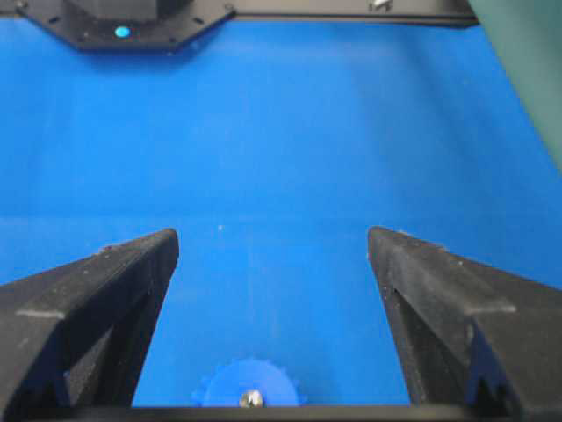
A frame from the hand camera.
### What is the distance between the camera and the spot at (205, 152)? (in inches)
18.0 inches.

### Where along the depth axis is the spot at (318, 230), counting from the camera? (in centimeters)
41.8 centimeters.

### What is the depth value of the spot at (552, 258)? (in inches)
16.6 inches.

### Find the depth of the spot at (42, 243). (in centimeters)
38.9 centimeters.

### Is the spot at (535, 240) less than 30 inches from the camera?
Yes.

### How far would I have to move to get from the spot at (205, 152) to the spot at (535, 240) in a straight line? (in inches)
10.4 inches.

